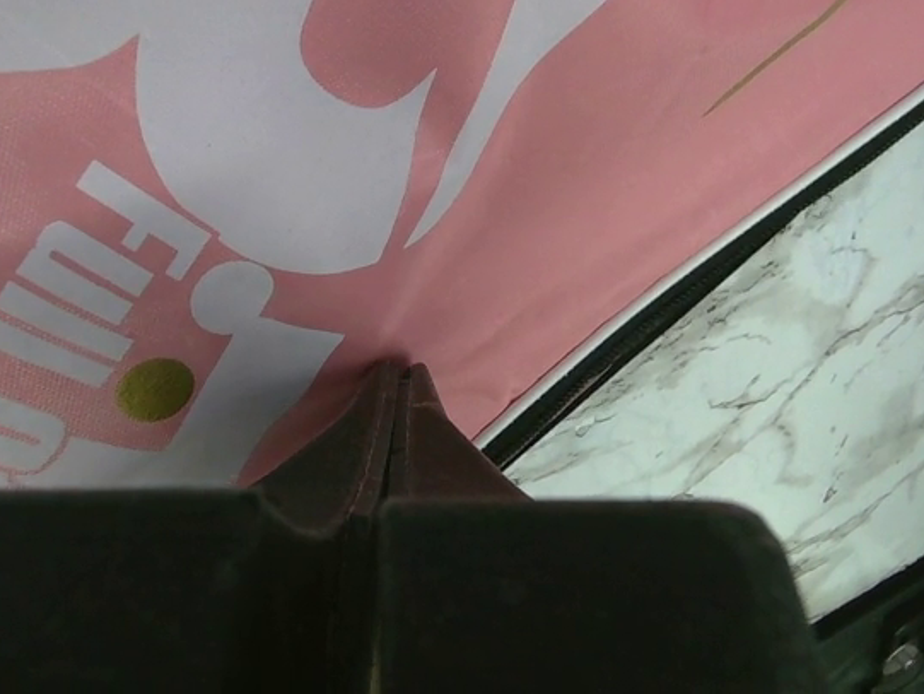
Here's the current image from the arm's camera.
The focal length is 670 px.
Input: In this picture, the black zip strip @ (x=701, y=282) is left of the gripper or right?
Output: right
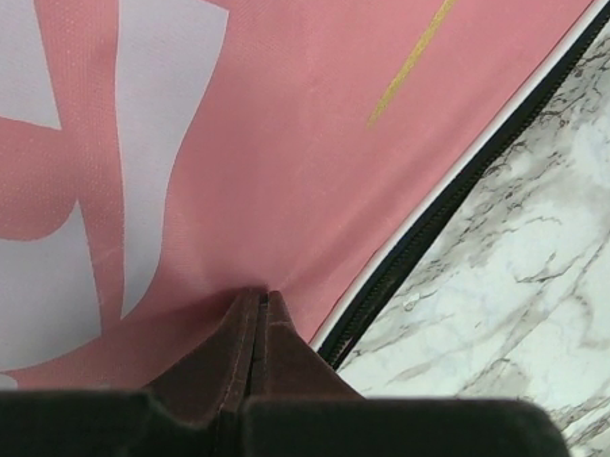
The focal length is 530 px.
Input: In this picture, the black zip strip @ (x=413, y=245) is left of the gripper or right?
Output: right
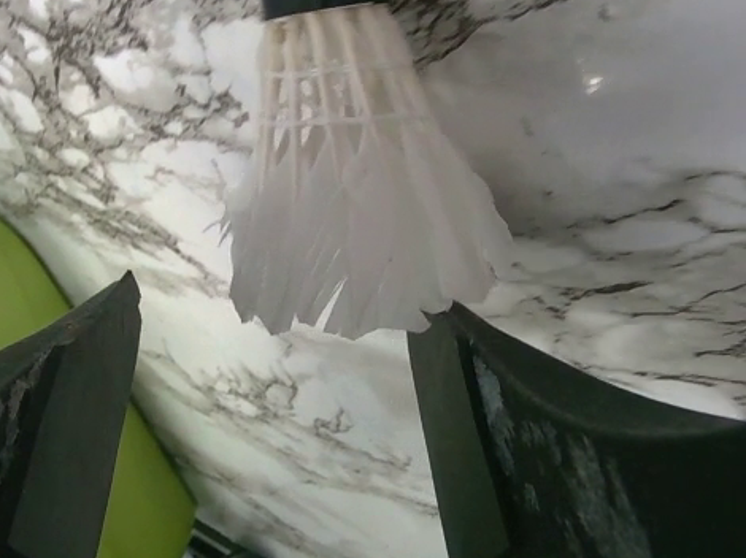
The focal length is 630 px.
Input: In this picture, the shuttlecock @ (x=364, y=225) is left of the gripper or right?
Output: right
